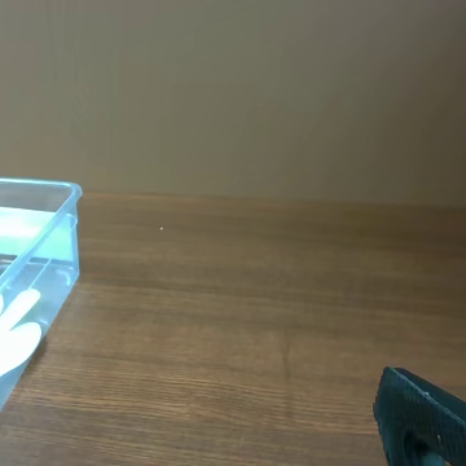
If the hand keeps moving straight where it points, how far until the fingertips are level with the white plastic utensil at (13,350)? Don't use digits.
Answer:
twenty centimetres
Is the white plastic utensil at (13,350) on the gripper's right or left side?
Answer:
left
